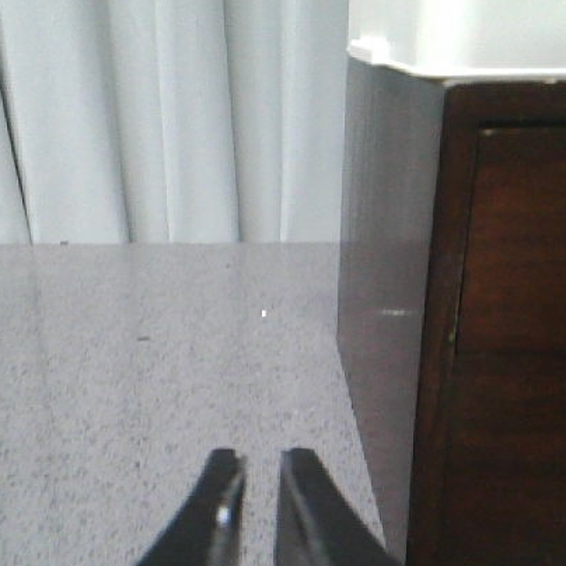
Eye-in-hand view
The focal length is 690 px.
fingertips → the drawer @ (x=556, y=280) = 168 mm
